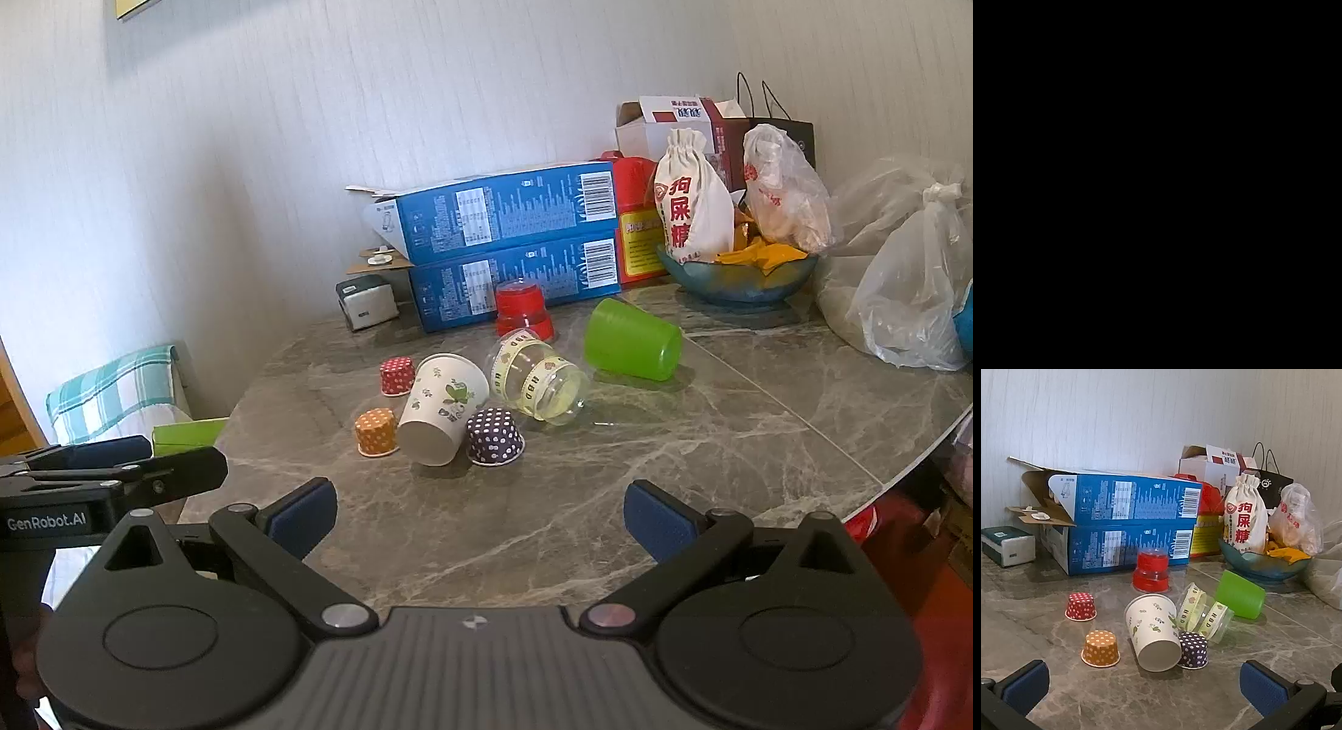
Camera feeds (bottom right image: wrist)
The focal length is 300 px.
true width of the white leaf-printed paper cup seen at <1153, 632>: 60mm
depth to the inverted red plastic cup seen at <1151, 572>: 566mm
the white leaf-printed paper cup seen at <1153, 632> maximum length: 102mm
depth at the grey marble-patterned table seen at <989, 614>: 443mm
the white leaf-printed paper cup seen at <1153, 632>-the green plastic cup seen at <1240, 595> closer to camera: The white leaf-printed paper cup
